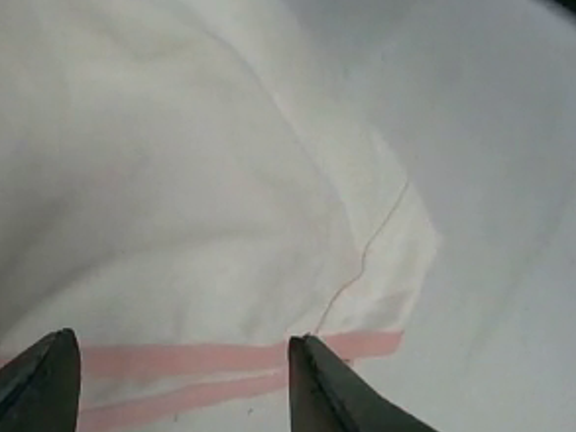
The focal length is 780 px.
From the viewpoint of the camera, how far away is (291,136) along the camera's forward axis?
0.831ft

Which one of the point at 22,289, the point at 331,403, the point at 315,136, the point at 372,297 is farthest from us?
the point at 372,297

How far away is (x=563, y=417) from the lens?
38.3 centimetres

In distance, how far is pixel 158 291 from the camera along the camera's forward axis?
218 mm

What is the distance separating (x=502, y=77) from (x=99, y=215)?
20.1cm

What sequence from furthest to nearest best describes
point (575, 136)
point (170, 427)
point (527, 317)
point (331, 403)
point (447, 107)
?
point (575, 136), point (527, 317), point (447, 107), point (170, 427), point (331, 403)

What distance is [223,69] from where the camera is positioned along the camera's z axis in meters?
0.233

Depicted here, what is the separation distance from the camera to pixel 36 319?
0.631 ft

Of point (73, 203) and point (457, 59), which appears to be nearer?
point (73, 203)

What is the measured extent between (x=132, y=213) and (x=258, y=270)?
0.165 feet

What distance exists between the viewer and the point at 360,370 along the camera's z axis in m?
0.279

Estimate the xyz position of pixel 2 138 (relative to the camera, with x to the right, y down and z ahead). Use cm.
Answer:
(-7.0, -1.9, 18.6)

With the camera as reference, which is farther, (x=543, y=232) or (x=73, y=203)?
(x=543, y=232)

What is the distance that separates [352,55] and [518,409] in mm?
183

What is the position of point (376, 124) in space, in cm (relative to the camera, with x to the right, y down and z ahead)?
(3.1, -3.2, 28.2)

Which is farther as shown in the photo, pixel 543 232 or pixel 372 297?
pixel 543 232

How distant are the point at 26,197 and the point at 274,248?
87mm

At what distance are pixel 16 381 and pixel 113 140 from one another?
110mm

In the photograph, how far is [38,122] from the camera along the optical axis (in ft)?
0.630

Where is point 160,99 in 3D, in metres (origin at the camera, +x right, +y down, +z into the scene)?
(-0.036, -0.033, 0.218)

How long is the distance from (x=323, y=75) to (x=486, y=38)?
98mm

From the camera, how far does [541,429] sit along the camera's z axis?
1.210 ft

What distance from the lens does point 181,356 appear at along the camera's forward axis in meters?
0.224
